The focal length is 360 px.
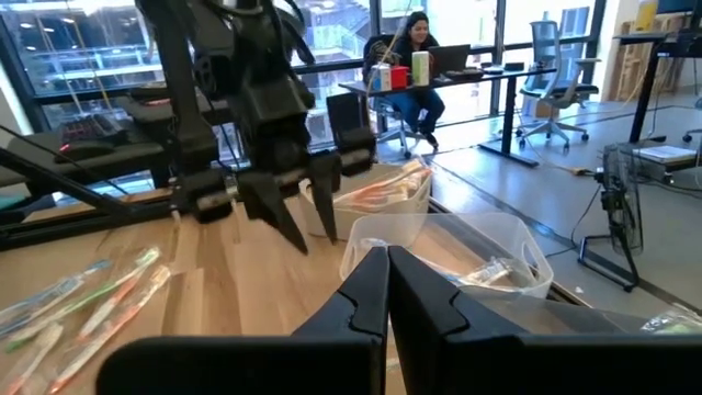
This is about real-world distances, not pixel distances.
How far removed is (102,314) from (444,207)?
1.628 feet

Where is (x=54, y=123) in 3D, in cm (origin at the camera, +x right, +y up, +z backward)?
(-260.3, 63.5, -302.8)

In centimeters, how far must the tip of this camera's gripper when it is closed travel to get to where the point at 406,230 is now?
39.6

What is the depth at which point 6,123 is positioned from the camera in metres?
2.71

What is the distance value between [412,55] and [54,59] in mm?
2927

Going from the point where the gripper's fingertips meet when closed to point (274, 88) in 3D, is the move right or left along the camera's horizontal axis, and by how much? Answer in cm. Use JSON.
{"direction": "left", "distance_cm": 8.1}

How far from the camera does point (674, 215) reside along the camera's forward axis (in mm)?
2141

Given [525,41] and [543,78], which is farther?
[525,41]

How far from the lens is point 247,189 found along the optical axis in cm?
30.5

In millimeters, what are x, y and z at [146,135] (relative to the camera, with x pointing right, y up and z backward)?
(-594, 174, -995)

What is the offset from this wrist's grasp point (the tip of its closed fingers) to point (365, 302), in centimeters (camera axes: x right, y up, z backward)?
(-0.9, -0.2, 4.0)

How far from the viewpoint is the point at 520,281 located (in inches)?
15.76

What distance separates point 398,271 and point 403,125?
3.48 meters

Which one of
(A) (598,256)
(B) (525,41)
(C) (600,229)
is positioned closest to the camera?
(A) (598,256)

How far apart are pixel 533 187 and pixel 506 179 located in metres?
0.23

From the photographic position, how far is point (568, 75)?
3.46 metres

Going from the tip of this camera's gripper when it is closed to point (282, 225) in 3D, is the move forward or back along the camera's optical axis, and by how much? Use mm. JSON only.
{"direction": "forward", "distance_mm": 195}

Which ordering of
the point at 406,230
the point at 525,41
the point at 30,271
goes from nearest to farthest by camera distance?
the point at 406,230
the point at 30,271
the point at 525,41

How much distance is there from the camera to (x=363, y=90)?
2.46 metres

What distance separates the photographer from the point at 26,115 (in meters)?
2.89

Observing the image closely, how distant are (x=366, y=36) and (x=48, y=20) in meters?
2.69

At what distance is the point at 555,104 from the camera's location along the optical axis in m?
3.33

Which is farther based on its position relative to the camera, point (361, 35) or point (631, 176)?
point (361, 35)

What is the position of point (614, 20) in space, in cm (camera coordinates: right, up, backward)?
(297.4, 205.7, -410.7)

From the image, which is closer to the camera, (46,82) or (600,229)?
(600,229)

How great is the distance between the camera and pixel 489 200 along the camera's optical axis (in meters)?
2.53

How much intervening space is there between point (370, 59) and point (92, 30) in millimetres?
2376
